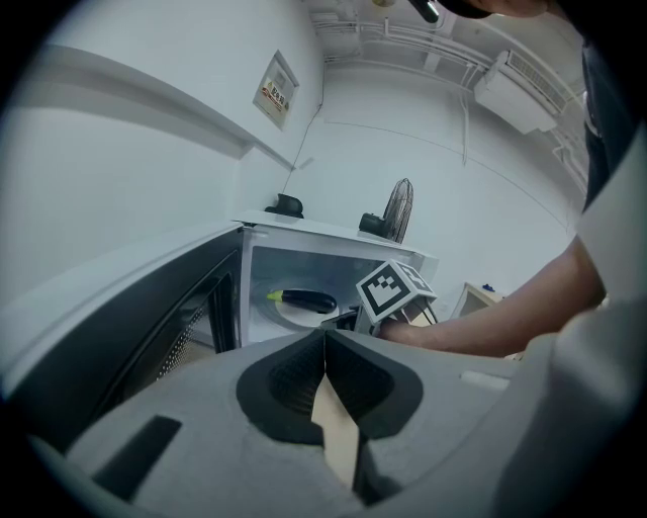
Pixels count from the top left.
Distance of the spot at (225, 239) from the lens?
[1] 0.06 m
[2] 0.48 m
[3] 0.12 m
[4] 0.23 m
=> [3]
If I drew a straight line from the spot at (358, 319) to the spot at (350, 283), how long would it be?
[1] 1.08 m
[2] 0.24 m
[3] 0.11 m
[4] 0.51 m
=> [2]
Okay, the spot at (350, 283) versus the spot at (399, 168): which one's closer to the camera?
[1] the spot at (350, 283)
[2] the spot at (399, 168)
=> [1]
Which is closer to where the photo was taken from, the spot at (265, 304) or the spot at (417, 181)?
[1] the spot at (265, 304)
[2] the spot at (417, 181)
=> [1]
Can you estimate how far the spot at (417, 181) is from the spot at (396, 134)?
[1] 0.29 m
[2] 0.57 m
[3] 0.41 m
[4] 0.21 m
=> [2]
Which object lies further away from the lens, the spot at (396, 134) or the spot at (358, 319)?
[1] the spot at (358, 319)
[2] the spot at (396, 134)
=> [2]
